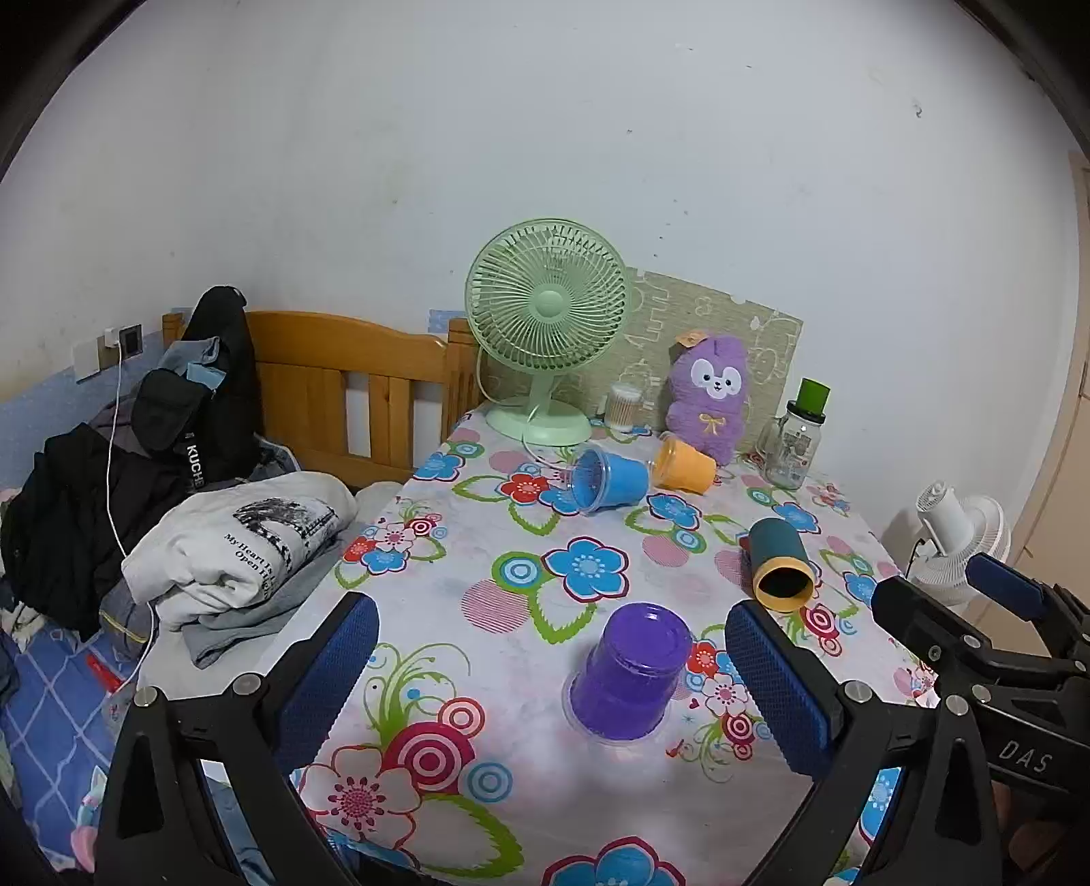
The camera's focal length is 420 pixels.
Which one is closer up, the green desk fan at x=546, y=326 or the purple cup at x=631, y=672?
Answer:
The purple cup.
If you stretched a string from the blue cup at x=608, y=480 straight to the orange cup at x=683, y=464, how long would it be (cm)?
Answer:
Straight line: 14.3 centimetres.
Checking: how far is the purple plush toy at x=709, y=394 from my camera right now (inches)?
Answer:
25.3 inches, roughly.
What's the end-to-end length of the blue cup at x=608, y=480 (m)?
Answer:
I'd put the blue cup at x=608, y=480 at 0.095 metres.
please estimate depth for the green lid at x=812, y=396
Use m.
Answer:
Somewhere near 0.574 metres.
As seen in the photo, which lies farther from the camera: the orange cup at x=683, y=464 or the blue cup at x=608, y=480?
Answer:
The orange cup is deeper.
